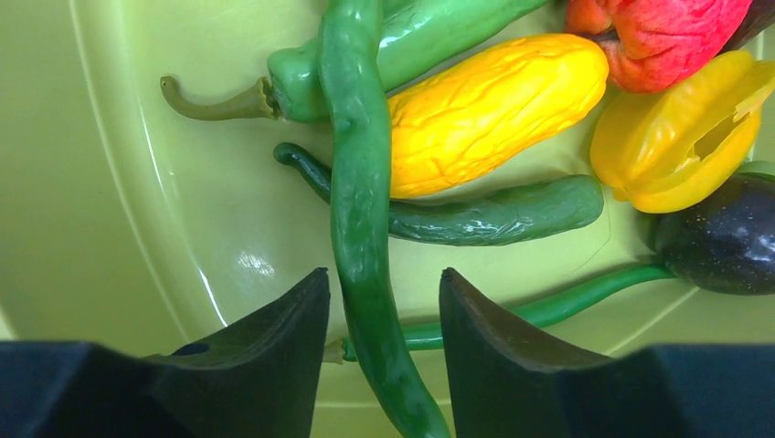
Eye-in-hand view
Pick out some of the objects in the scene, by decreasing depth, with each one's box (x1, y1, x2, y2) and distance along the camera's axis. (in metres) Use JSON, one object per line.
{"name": "long green chili pepper", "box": [324, 264, 675, 363], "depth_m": 0.222}
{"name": "dark purple eggplant", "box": [655, 173, 775, 296], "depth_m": 0.192}
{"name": "dark green cucumber", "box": [274, 142, 604, 246], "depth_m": 0.188}
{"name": "yellow bell pepper", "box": [590, 50, 775, 214], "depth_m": 0.176}
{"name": "light green plastic bin", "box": [0, 0, 775, 438], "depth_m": 0.162}
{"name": "green pepper", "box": [160, 0, 548, 122], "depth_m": 0.161}
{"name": "yellow wrinkled vegetable", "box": [388, 34, 609, 199], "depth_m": 0.155}
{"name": "long green chili pepper", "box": [318, 0, 451, 438], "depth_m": 0.140}

